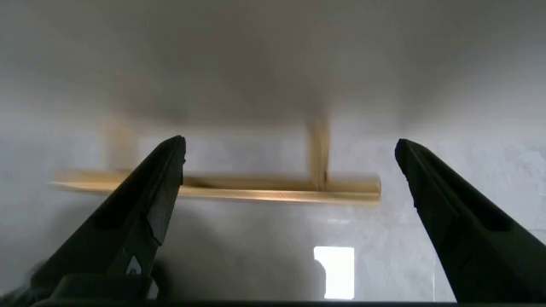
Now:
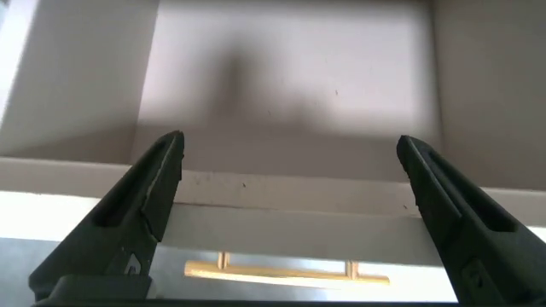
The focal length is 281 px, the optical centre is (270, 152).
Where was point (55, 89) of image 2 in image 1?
out of view
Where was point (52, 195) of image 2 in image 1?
out of view
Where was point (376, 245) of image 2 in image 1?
out of view
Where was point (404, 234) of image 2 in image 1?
out of view
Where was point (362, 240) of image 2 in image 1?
out of view
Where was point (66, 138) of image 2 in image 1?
out of view
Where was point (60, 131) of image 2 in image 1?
out of view
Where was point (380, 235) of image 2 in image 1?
out of view
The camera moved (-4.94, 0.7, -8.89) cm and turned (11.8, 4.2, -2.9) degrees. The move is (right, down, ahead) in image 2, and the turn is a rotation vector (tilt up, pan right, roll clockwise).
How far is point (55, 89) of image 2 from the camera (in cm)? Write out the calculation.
In image 1: out of view, so can't triangulate
Depth ≈ 19.2 cm
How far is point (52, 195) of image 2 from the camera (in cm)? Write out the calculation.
In image 1: out of view, so can't triangulate
Depth ≈ 12.0 cm
